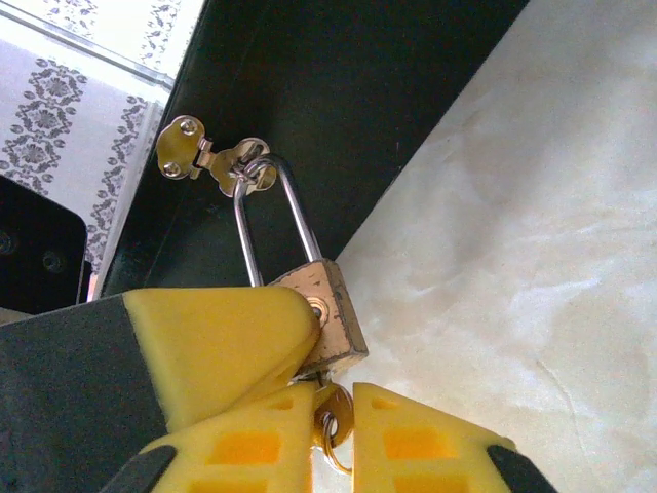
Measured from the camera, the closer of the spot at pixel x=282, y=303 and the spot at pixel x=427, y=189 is the spot at pixel x=282, y=303.
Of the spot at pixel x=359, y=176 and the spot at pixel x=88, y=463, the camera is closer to the spot at pixel x=88, y=463.
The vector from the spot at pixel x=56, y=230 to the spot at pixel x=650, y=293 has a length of 177 millimeters.
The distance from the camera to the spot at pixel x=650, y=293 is 80 millimeters.
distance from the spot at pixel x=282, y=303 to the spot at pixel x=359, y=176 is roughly 79 millimeters
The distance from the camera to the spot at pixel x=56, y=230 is 146 millimeters.
